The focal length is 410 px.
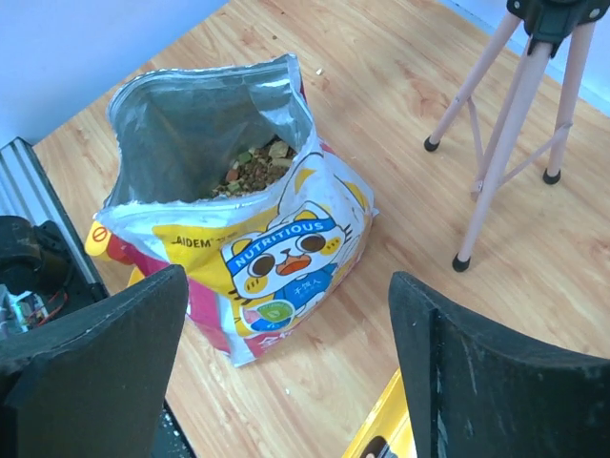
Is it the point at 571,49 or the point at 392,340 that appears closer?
the point at 571,49

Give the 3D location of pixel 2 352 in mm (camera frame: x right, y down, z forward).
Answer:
(-57, 23, 76)

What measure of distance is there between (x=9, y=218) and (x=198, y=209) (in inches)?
15.68

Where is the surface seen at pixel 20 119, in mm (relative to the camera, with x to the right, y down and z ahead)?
(-513, -197, 728)

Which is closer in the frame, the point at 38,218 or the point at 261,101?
the point at 261,101

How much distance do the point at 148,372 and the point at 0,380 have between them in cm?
5.7

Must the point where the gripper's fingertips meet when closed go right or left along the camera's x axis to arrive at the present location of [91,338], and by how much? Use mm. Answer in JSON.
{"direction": "left", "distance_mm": 38}

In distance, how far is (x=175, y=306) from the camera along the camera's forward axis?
0.136 metres

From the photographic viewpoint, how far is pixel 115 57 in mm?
750

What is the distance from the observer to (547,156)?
0.551 m

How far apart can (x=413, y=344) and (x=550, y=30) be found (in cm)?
25.0

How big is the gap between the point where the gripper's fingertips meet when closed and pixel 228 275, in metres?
0.209

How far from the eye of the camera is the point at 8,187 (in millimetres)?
713

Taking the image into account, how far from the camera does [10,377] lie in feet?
0.197

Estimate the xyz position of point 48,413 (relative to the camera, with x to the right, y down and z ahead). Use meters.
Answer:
(-0.044, 0.031, 0.069)

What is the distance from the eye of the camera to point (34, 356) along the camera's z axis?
7.3 centimetres

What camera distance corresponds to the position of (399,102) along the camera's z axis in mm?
624

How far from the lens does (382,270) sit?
1.775 ft

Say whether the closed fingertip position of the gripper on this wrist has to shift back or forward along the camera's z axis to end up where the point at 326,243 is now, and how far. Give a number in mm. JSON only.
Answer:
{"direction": "forward", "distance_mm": 215}

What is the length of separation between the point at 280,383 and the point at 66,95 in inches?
25.31

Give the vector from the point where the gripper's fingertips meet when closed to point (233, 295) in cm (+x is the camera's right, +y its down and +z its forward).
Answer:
(-5.7, 4.2, 21.7)

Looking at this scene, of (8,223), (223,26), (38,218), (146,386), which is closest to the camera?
(146,386)

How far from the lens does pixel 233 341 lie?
453mm

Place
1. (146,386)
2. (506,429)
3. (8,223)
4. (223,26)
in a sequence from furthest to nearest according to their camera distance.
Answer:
(223,26)
(8,223)
(146,386)
(506,429)

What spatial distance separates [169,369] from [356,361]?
0.412m

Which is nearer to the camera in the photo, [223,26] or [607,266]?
[607,266]
